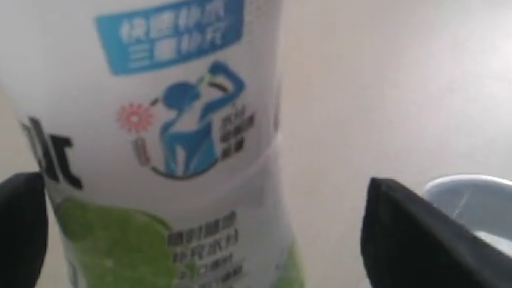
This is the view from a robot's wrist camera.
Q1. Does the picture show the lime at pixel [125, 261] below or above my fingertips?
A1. The lime at pixel [125, 261] appears below the fingertips in the picture.

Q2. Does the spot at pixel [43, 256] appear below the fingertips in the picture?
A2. Yes.

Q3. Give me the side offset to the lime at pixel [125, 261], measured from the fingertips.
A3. For the lime at pixel [125, 261]: 19 millimeters left.

